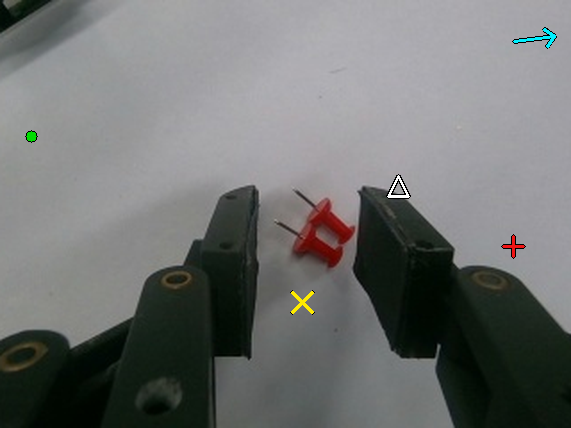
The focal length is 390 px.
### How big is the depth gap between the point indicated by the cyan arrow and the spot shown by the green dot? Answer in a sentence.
It's 5.2 centimeters farther away.

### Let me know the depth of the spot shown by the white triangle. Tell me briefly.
About 13.0 centimeters.

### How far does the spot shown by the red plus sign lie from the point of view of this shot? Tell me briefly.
Approximately 13.6 centimeters.

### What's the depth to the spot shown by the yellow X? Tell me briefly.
About 11.6 centimeters from the camera.

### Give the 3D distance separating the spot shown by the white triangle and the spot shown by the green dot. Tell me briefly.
11.3 centimeters or so.

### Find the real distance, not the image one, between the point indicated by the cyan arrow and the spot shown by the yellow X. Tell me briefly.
Looks like 14.6 centimeters.

